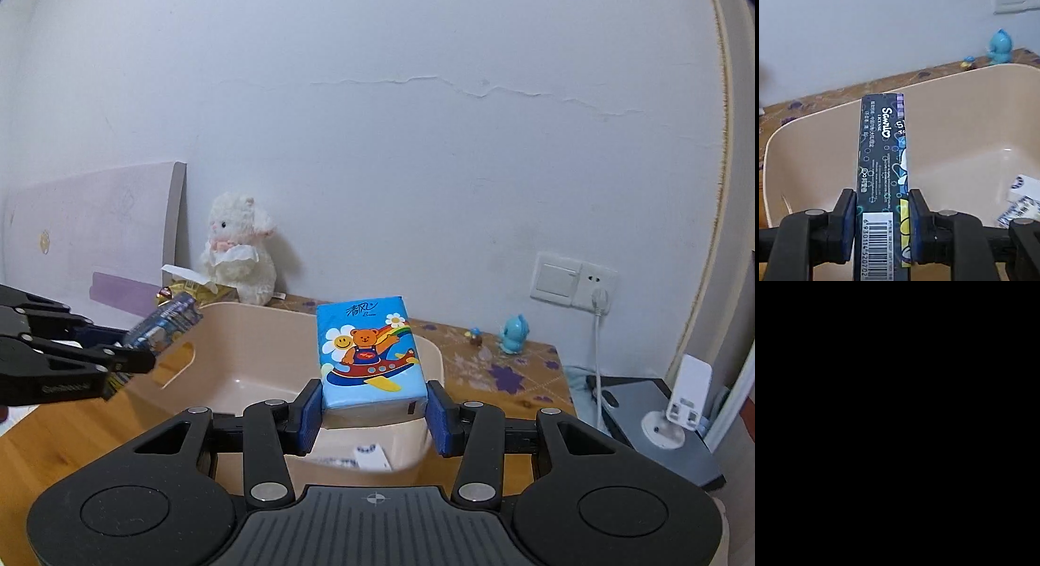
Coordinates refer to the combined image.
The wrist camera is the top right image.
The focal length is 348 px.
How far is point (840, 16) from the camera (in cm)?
59.5
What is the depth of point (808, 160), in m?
0.34
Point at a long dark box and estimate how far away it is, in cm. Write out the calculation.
Pixel: (882, 183)
Edges: (856, 192), (907, 192)
Size in pixels = 907 − 856 = 51 px
True size ≈ 1.9 cm
Distance = focal length × true size ÷ size in pixels = 348 × 1.9 ÷ 51 = 13.0 cm
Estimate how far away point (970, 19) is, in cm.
66.7
